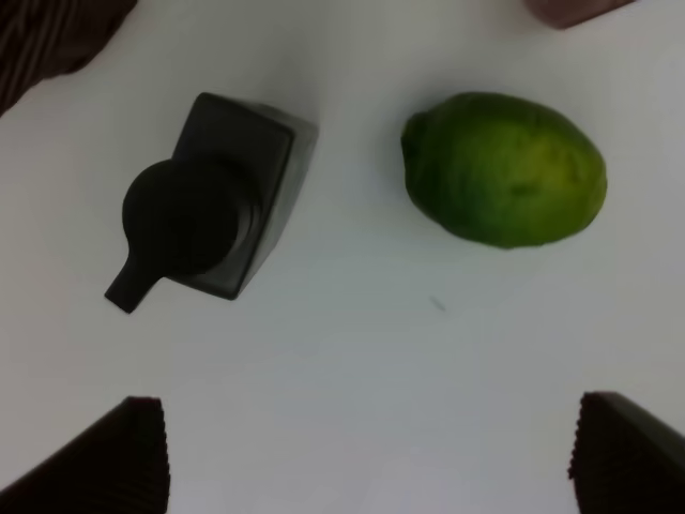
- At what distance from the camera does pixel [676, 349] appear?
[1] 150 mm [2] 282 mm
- 2
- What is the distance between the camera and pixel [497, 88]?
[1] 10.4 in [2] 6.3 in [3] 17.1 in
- 1
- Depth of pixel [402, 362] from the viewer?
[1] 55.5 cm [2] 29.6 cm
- 2
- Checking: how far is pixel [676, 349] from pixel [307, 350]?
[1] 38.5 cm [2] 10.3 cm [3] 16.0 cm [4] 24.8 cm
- 3
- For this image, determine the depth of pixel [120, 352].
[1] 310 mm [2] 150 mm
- 1
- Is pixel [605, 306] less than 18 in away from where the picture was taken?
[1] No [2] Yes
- 2
